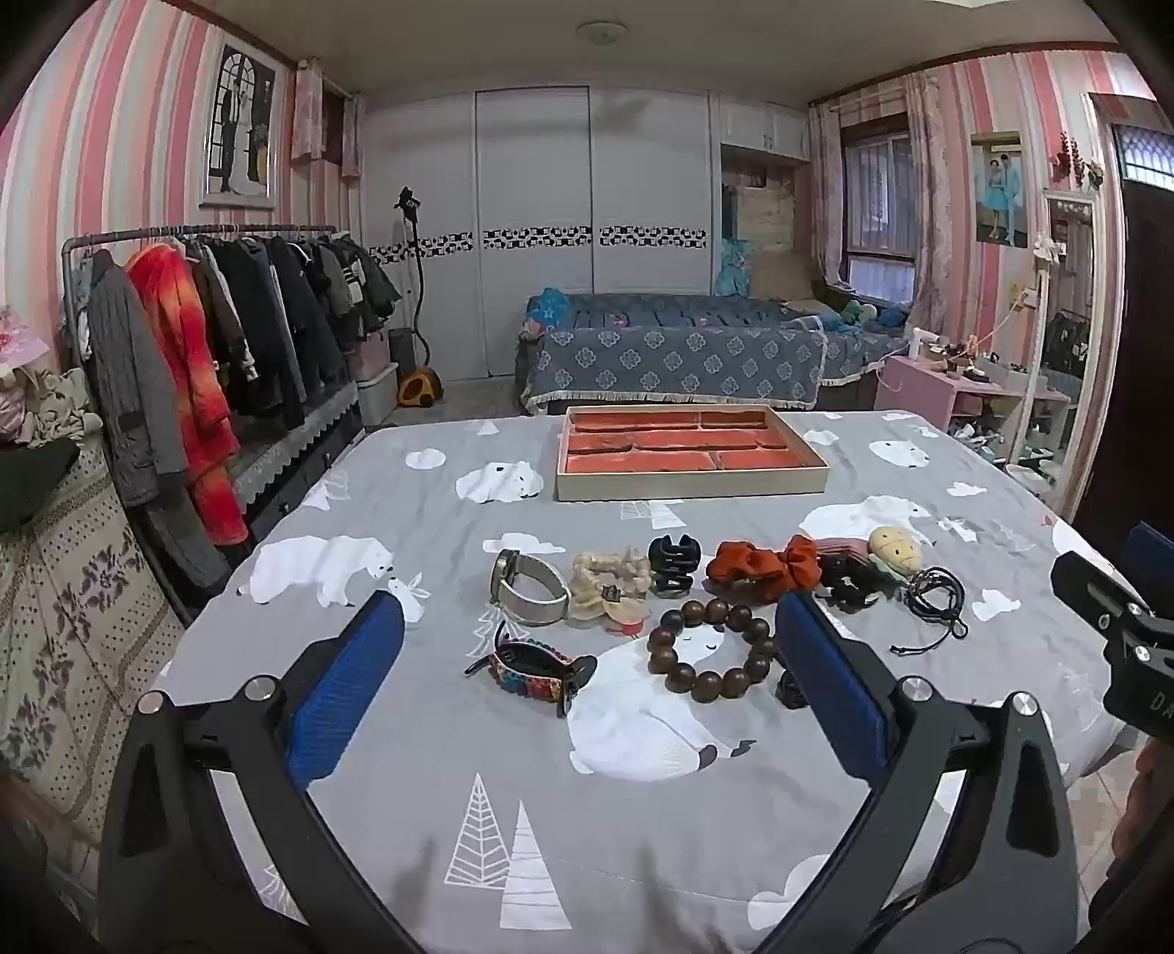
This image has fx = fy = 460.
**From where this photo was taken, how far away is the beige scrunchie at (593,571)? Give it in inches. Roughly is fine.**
15 inches

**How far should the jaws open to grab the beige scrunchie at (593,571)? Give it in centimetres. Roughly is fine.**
7 centimetres

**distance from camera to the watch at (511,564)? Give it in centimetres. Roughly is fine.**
38 centimetres

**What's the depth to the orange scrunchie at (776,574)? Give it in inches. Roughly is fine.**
13 inches

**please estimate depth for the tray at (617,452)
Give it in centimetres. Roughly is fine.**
64 centimetres

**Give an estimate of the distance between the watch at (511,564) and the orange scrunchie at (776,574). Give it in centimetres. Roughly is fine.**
22 centimetres

